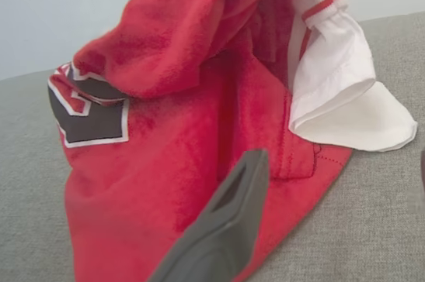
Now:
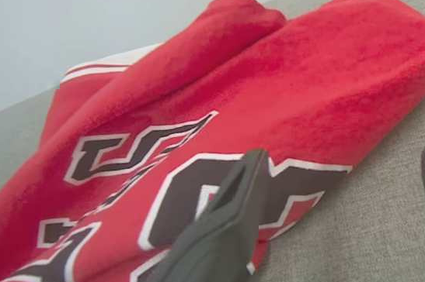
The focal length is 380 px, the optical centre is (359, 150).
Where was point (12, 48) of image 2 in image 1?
[85, 8]
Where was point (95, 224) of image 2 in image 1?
hidden
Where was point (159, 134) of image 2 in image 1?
hidden
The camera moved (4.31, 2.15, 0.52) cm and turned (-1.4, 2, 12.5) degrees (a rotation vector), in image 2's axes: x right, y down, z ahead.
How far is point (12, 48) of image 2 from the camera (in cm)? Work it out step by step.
In image 1: (85, 8)
Lens distortion: too large to triangulate
Depth ≈ 60.7 cm
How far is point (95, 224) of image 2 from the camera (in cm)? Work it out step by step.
In image 1: hidden, so can't triangulate
Depth ≈ 14.2 cm
